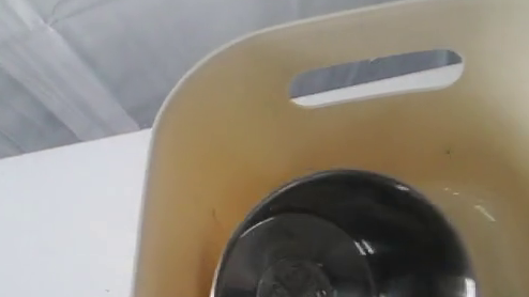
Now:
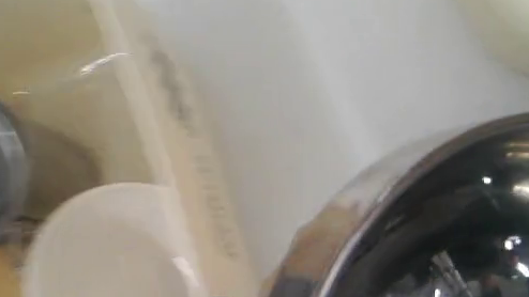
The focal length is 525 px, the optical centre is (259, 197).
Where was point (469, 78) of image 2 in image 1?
out of view
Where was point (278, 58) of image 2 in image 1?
out of view
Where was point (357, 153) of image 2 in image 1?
out of view
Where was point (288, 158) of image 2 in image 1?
out of view
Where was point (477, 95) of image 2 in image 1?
out of view
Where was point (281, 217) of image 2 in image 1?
out of view
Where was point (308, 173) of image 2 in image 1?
out of view
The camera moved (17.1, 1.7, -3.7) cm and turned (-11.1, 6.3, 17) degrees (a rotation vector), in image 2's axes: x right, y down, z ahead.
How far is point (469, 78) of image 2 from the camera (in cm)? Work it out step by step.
Match in image 1: out of view, so can't triangulate
Depth by eye ≈ 30.0 cm
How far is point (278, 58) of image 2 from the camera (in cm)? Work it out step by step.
Match in image 1: out of view, so can't triangulate
Depth by eye ≈ 32.7 cm
